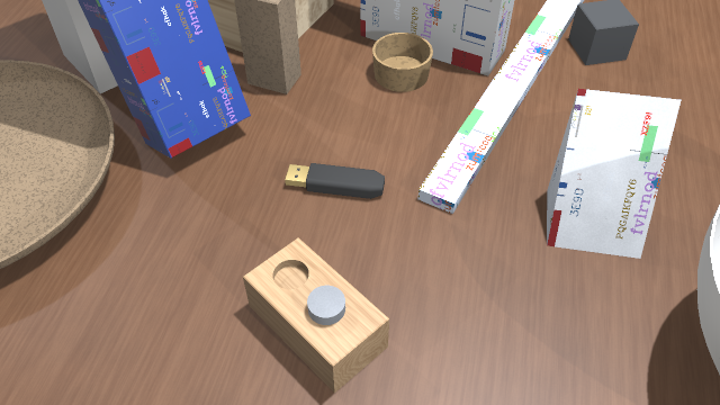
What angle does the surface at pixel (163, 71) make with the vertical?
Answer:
23 deg
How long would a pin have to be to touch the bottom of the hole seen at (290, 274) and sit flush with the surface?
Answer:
0.5cm
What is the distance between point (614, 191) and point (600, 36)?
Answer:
14.1cm
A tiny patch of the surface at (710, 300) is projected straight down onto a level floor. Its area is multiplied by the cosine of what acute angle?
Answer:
85 deg
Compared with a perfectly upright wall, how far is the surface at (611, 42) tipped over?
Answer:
0 deg
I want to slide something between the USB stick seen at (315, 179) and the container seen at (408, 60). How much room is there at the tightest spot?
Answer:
7.7cm
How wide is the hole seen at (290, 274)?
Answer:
1.7cm
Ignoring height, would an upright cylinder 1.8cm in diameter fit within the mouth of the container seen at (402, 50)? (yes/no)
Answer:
yes
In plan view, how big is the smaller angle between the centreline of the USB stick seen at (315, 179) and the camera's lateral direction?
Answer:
9 deg
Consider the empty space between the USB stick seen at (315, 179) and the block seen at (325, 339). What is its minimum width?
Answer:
4.9cm
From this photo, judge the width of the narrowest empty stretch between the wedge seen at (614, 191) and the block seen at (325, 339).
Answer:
10.2cm
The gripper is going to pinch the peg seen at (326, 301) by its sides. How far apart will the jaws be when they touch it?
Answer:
1.7cm
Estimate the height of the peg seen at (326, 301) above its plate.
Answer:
0.6cm
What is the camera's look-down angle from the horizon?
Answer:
49 deg
